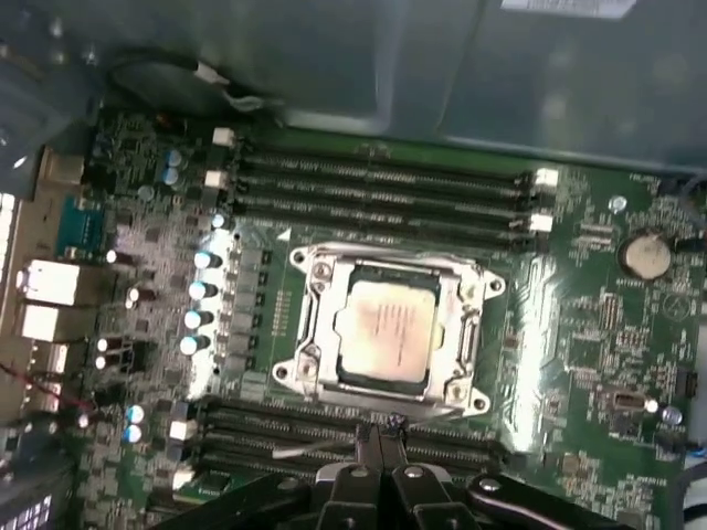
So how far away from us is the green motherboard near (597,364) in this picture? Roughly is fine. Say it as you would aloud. twenty-one centimetres
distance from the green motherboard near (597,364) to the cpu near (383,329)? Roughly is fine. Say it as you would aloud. ten centimetres
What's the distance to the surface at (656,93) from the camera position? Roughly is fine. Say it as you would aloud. fourteen centimetres
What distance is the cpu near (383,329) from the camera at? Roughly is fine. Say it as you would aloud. twenty centimetres
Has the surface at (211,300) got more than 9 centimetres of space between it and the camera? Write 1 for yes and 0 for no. 1
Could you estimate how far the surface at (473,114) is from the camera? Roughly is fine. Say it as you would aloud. eighteen centimetres
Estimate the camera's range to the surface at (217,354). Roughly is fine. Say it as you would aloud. twenty-one centimetres
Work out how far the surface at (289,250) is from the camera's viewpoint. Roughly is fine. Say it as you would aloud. twenty-two centimetres
